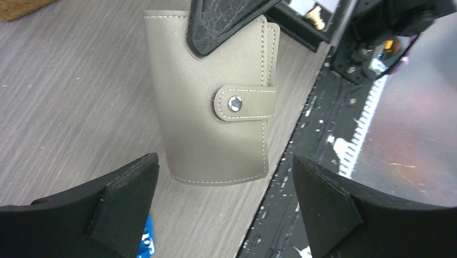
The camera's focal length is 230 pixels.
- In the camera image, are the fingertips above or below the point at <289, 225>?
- In the camera image, the fingertips are above the point at <289, 225>.
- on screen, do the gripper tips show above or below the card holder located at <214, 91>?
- In the image, the gripper tips are below the card holder located at <214, 91>.
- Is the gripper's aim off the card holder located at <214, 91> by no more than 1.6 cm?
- No.
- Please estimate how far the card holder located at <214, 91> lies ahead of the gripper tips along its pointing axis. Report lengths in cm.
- Counting only the direction the gripper points, the card holder located at <214, 91> is ahead of the jaw tips by 2.3 cm.
